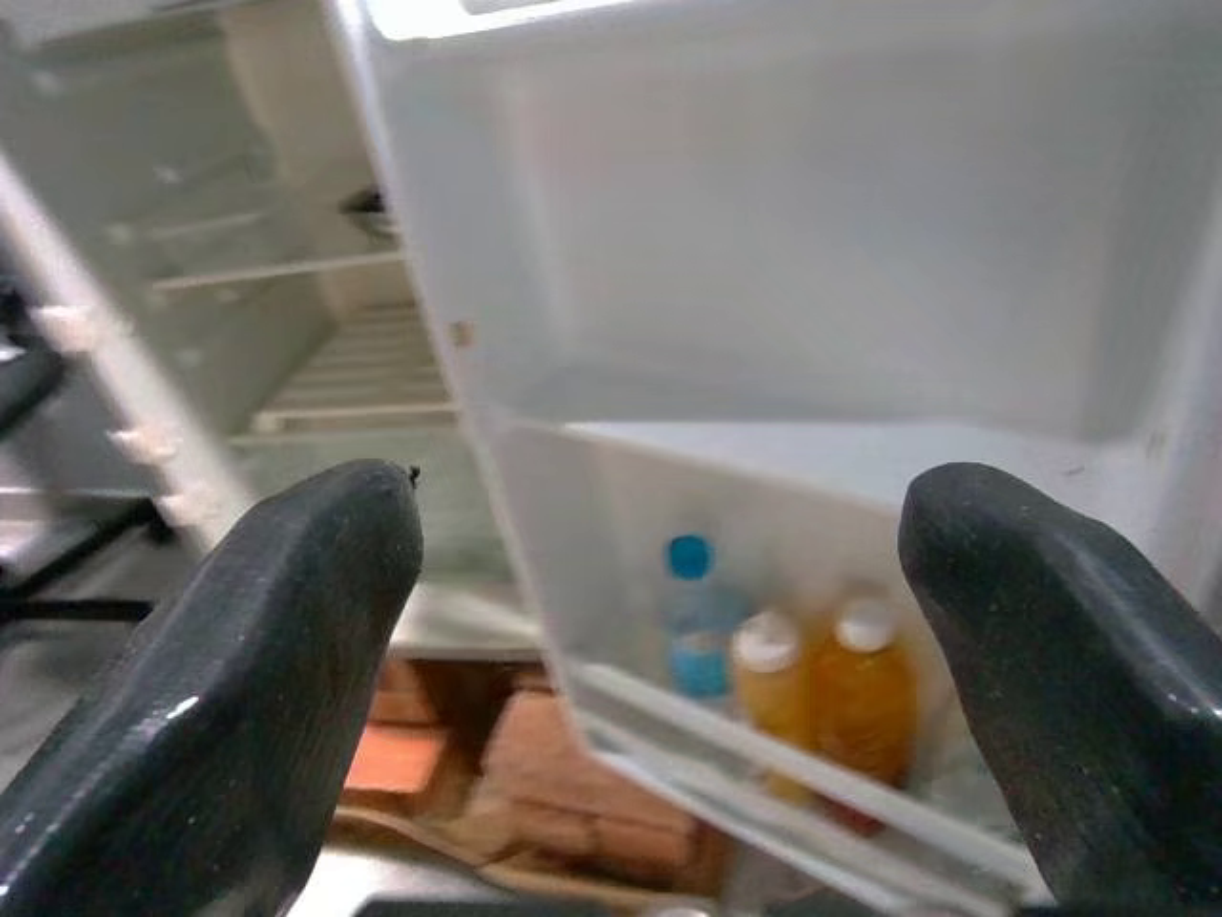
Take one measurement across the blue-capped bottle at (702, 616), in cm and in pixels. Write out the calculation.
Real span ≈ 5.7 cm
Edge pixels: (665, 616), (747, 616)
Span in the image = 747 − 665 = 82 px
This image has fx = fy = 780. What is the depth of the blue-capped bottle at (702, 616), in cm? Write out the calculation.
Depth = focal length × real span / span in the image = 780 × 5.7 / 82 = 54.2 cm
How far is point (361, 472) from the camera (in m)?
0.088
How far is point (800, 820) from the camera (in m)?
0.531
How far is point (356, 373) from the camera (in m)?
0.841
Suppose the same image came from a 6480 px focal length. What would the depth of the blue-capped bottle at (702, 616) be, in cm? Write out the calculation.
Depth = focal length × real span / span in the image = 6480 × 5.7 / 82 = 450.4 cm
